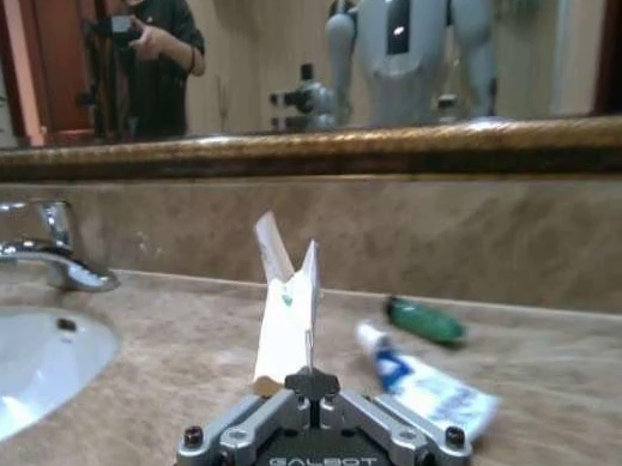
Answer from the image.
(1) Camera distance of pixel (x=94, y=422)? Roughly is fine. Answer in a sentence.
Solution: Its depth is about 35 cm.
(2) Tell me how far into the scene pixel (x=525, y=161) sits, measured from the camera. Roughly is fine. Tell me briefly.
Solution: 49 cm, roughly.
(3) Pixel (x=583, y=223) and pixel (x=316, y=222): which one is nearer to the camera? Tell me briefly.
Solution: Looks like pixel (x=583, y=223).
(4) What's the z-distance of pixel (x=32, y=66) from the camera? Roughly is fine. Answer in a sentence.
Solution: I'd estimate 229 cm.
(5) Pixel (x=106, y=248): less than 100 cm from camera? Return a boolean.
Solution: true
